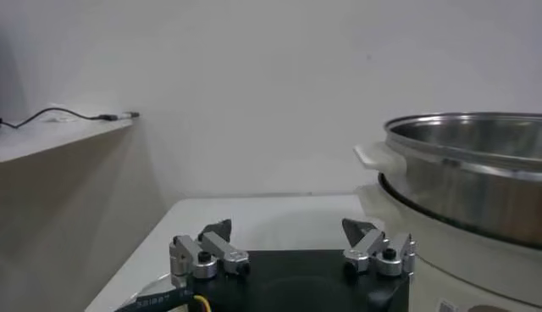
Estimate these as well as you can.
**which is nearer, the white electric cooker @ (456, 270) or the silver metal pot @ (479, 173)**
The silver metal pot.

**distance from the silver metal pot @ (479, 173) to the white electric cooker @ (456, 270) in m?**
Roughly 0.102m.

